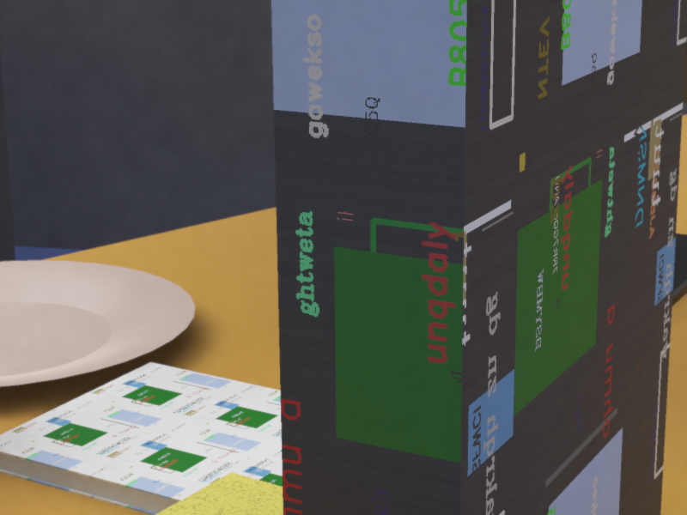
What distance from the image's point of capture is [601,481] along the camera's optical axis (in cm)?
56.1

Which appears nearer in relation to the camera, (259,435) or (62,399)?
(259,435)

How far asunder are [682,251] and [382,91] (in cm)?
70.5

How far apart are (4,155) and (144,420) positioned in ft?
5.887

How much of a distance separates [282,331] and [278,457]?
0.954 feet

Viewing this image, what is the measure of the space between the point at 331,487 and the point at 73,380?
43.8cm

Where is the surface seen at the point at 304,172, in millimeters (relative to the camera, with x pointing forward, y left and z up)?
(437, 11, 25)

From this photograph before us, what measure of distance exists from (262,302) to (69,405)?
23.0cm

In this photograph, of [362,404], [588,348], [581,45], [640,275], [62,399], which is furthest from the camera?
[62,399]

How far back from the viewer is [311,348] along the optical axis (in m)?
0.451

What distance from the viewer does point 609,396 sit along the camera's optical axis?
556 mm

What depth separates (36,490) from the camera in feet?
2.392

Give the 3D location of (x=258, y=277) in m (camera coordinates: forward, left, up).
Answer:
(1.064, 0.060, -0.014)

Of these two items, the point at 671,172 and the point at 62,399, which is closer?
the point at 671,172

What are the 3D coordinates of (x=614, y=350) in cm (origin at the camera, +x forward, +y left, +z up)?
(55.4, -10.0, -3.4)

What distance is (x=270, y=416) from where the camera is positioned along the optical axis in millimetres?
785

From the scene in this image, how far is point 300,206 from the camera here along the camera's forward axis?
441mm

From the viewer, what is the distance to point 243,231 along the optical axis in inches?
46.61

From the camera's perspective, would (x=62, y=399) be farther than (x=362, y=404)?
Yes

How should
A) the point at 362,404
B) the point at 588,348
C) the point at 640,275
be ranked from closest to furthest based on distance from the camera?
1. the point at 362,404
2. the point at 588,348
3. the point at 640,275

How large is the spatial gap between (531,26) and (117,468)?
36.8 cm

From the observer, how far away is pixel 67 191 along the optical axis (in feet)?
11.386

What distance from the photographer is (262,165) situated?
3.353m
